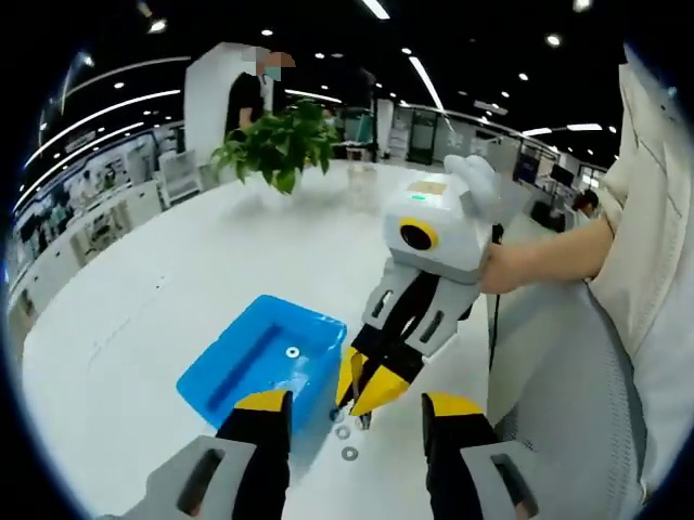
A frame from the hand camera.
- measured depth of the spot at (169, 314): 28.3 cm.
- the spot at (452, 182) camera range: 12.6 cm.
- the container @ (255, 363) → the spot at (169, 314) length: 20.1 cm.
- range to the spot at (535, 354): 23.5 cm.
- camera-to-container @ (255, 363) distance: 24.4 cm.
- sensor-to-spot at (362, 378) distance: 16.1 cm.
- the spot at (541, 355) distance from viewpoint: 22.4 cm.
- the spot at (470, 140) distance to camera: 418.0 cm.
